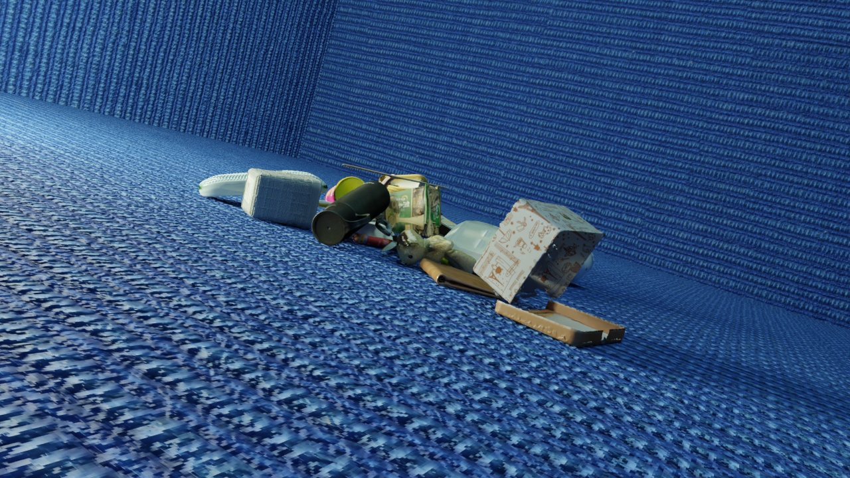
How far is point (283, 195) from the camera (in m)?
1.04
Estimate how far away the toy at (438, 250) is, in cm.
104.3
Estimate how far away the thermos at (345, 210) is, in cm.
108.3
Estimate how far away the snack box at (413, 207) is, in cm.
131.2
